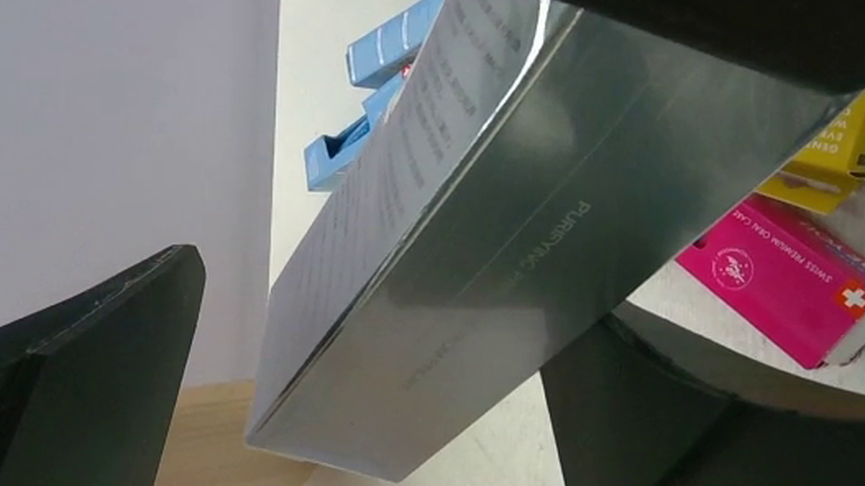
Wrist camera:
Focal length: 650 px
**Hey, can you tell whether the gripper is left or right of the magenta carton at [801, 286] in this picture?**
left

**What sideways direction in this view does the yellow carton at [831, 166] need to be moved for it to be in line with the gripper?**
left

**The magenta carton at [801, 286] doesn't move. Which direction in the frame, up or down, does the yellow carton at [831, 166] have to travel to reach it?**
down

